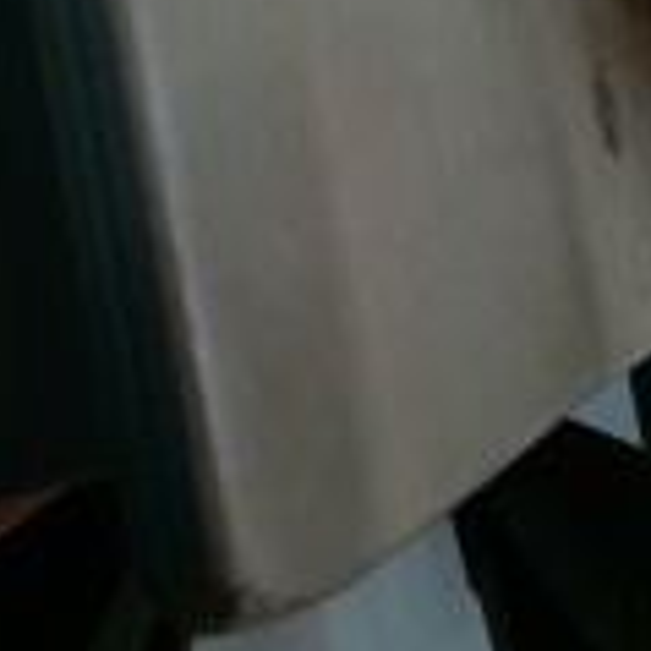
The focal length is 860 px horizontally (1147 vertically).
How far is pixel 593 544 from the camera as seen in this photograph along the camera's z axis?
88mm

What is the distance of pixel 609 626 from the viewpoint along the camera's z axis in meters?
0.09

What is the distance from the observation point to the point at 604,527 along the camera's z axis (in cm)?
8.8

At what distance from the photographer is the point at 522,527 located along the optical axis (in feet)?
0.37

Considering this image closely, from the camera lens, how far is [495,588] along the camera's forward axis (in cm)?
12.3
